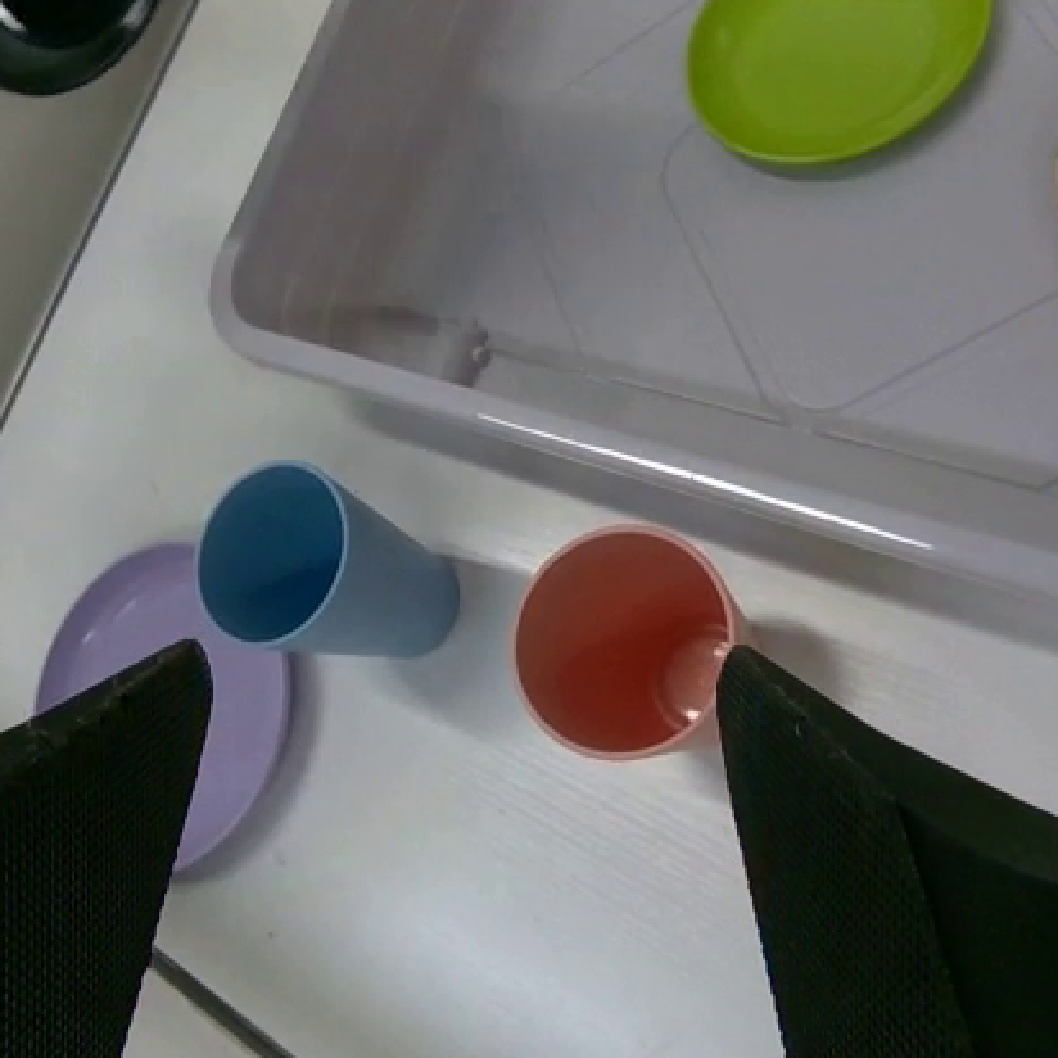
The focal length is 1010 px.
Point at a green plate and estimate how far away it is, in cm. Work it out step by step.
Position in the image: (841, 34)
Endpoints: (689, 44), (982, 44)
Span in the image = 982 - 689 = 293 px
True span ≈ 14.9 cm
Depth = focal length × true span / span in the image = 1010 × 14.9 / 293 = 51.4 cm
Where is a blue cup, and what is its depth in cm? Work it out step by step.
Position in the image: (304, 568)
Endpoints: (213, 510), (417, 653)
Span in the image = √((417 - 213)² + (653 - 510)²) = 249 px
True span ≈ 12.7 cm
Depth = focal length × true span / span in the image = 1010 × 12.7 / 249 = 51.5 cm
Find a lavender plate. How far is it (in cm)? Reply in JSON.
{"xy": [137, 607], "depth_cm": 64.5}
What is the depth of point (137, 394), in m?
0.71
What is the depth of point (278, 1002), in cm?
53.9
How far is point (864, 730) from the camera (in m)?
0.10
